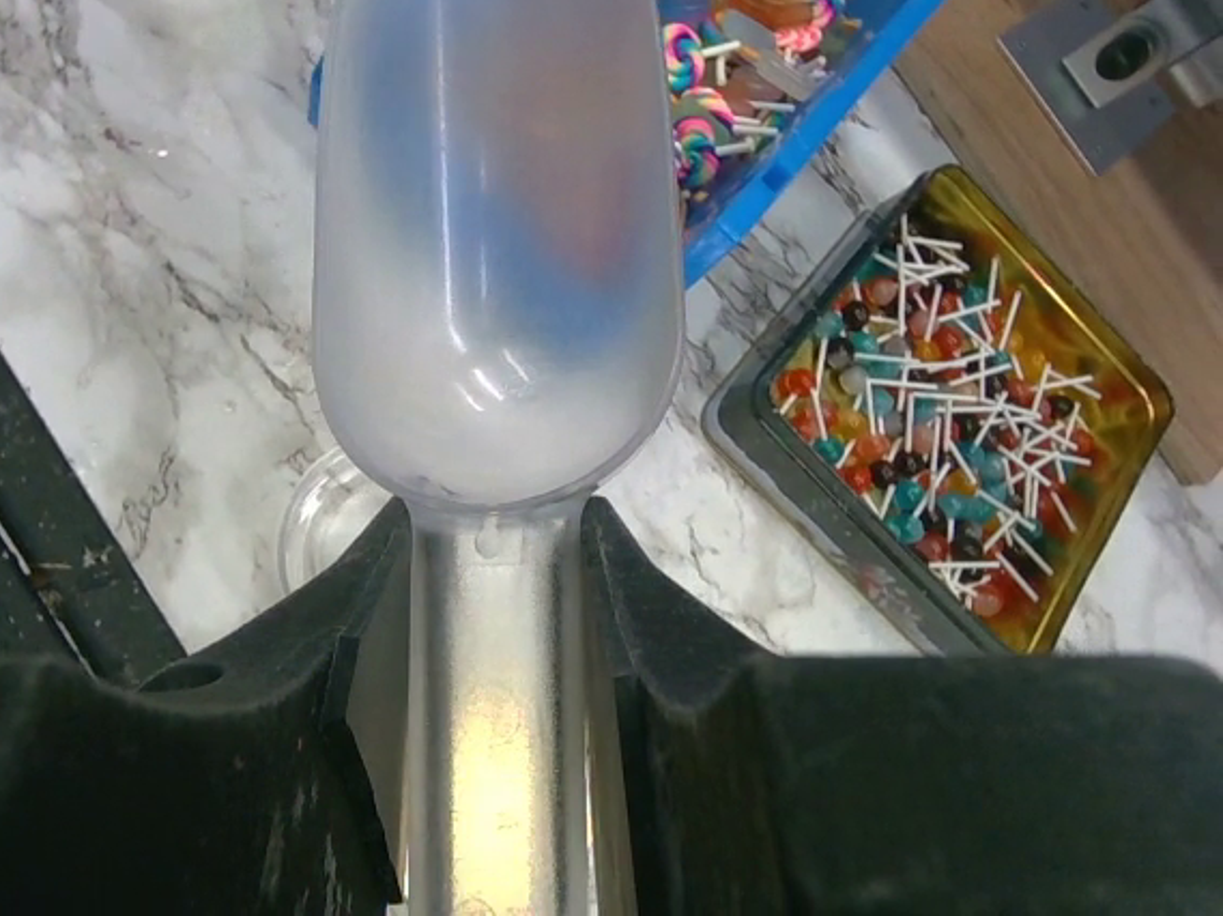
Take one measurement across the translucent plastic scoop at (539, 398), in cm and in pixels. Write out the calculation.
True size ≈ 5.4 cm
Endpoints: (321, 398), (667, 398)
Size in the image = 667 - 321 = 346 px
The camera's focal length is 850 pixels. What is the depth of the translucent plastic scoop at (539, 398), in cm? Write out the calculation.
Depth = focal length · true size / size in the image = 850 · 5.4 / 346 = 13.3 cm
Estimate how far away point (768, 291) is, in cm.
41.2
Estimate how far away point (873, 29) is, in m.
0.362
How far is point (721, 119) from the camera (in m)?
0.339
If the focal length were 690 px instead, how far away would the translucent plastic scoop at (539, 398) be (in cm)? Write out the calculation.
Depth = focal length · true size / size in the image = 690 · 5.4 / 346 = 10.8 cm
